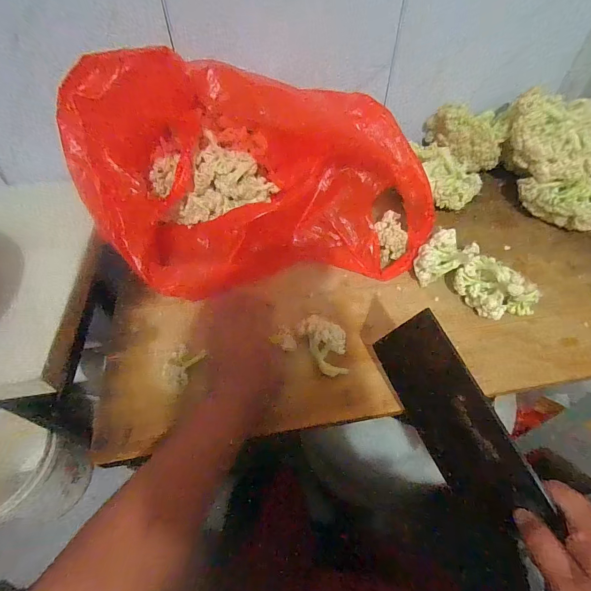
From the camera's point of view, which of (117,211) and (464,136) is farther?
(464,136)

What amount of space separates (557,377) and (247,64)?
0.73 metres

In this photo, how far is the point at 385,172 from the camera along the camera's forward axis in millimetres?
498

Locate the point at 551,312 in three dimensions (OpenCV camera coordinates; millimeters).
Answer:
(399, 27, 522)

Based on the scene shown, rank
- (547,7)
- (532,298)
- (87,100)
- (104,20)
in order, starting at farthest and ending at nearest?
1. (547,7)
2. (104,20)
3. (532,298)
4. (87,100)

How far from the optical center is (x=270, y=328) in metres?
0.48

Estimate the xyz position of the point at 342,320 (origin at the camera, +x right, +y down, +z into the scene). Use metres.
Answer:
(0.072, 0.038, 0.517)

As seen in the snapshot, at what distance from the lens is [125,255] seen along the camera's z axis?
0.40 metres

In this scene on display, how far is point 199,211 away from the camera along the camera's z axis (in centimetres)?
50.0

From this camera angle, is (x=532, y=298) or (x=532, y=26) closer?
(x=532, y=298)

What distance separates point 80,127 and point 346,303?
408 mm

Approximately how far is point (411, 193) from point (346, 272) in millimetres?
155

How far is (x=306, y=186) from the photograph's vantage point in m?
0.55

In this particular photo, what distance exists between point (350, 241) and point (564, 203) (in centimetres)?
38.0

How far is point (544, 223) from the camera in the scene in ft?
2.11

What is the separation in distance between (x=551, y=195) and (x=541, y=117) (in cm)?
14.4

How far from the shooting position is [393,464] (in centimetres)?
53.0

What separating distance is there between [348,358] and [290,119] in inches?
14.45

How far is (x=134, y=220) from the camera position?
0.41 m

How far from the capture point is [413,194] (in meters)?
0.51

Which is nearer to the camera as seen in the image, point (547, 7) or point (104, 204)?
point (104, 204)

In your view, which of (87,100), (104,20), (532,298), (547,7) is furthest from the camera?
(547,7)

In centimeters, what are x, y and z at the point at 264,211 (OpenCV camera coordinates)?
(-4.5, -12.4, 49.3)
